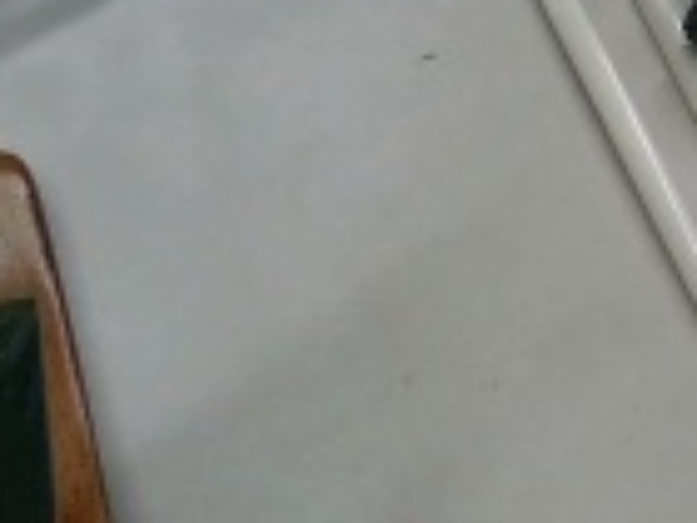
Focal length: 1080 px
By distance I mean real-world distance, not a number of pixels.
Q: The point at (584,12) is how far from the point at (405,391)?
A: Approximately 3.7 inches.
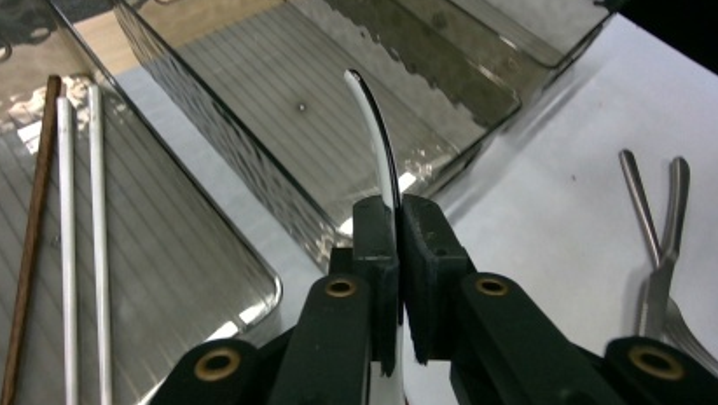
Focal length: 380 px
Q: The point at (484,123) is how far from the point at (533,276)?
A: Approximately 4.5 inches.
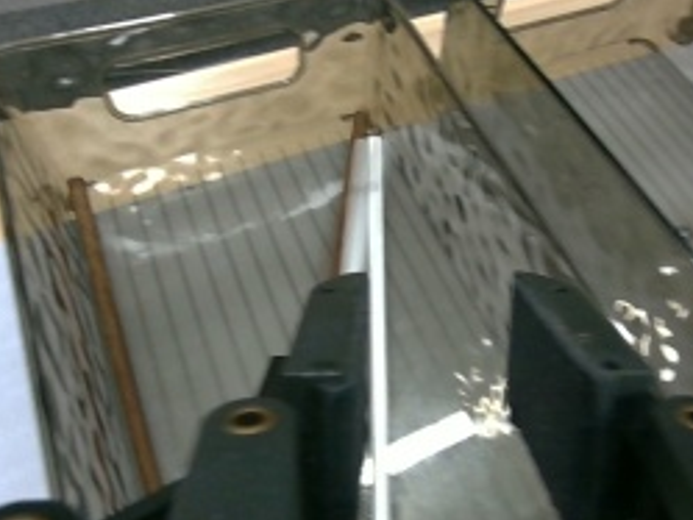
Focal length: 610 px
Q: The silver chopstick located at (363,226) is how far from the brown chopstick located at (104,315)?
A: Approximately 4.5 inches.
